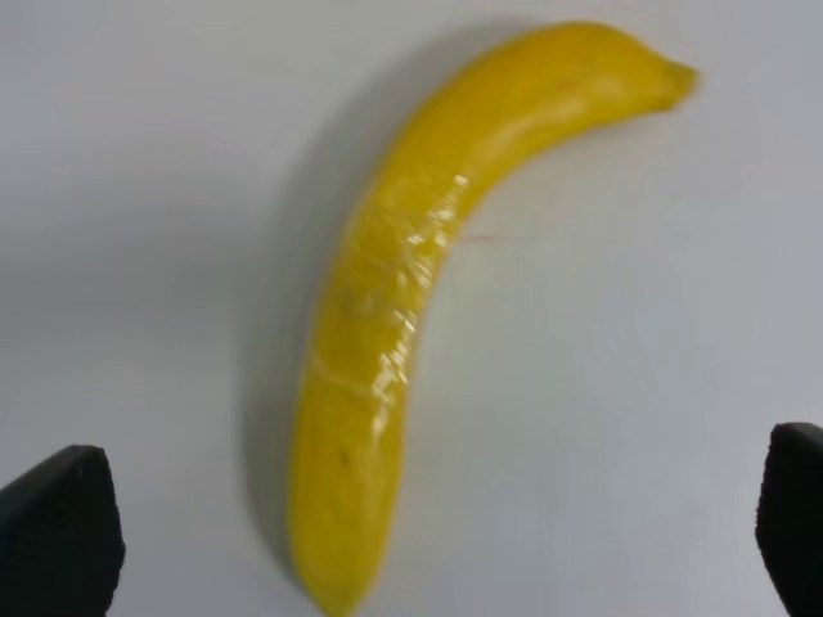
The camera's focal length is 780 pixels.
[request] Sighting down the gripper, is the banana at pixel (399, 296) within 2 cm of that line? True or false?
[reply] True
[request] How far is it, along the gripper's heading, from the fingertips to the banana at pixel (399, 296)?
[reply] 7.8 cm
